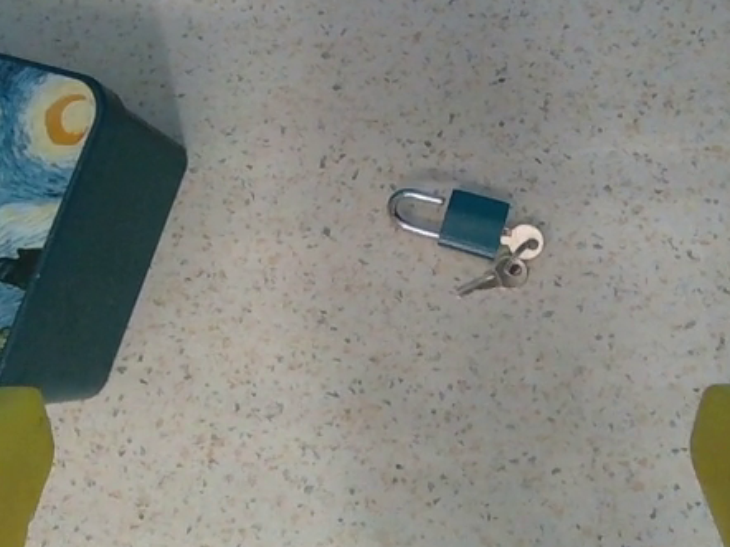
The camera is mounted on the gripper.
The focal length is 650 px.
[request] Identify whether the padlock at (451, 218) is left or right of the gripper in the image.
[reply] Right
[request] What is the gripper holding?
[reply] The gripper doesn't appear to be holding anything.
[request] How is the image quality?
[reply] Slightly soft and grainy, with fairly even lighting
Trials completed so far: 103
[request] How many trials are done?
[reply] 103 trials
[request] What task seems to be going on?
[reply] The gripper seems to be positioned over the speckled surface to pick up or handle the padlock with its keys.
